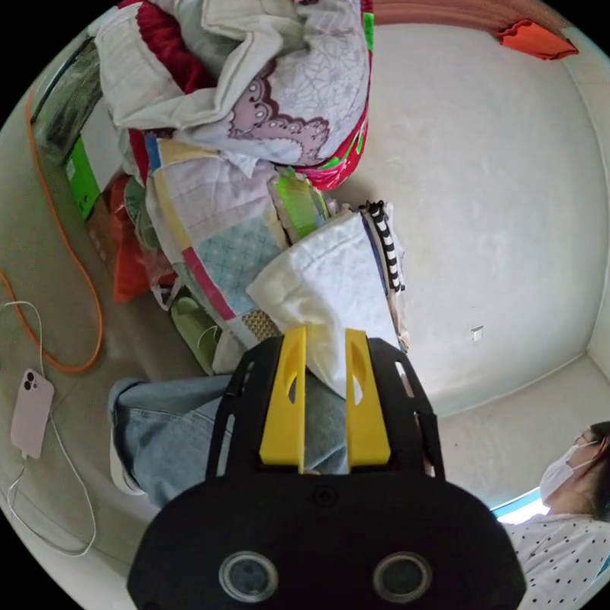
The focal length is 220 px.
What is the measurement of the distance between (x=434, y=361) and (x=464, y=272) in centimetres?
80.5

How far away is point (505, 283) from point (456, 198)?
755 mm

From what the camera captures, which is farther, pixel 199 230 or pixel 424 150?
pixel 424 150

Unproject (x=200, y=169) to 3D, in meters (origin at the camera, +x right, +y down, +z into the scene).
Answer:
(-0.149, -0.190, 0.253)

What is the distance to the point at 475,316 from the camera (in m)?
1.31

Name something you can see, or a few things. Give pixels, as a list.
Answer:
- leg hem [328, 285]
- orange cable [99, 311]
- phone [32, 412]
- masked person [580, 479]

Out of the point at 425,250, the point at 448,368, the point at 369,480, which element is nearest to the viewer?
the point at 369,480

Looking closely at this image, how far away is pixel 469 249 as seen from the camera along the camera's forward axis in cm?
110.8

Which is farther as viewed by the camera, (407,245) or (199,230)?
(407,245)

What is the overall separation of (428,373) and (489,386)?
88.4 centimetres

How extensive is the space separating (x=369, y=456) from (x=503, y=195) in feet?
5.40

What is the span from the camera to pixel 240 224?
0.29 metres

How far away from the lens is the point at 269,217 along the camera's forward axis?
31.8 centimetres

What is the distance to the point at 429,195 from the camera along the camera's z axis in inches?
40.21

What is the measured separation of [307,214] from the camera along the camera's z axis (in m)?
0.38

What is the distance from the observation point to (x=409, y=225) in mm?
1130

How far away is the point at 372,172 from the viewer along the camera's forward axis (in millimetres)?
1026

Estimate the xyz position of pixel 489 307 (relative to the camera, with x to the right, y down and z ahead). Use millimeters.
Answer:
(1388, -16, 1251)
